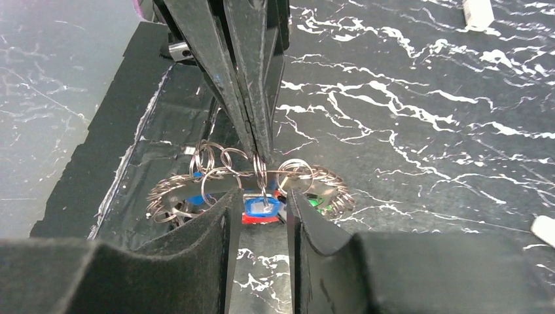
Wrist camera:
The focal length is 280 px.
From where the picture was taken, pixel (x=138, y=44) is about 35.4 centimetres away.
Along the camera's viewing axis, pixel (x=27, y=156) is 28.1 centimetres out.
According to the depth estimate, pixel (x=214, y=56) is 12.8 centimetres from the camera.
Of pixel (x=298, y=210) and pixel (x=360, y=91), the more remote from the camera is pixel (x=360, y=91).
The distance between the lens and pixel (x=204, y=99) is 33.0 centimetres.
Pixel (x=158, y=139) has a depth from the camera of 30.3 centimetres.
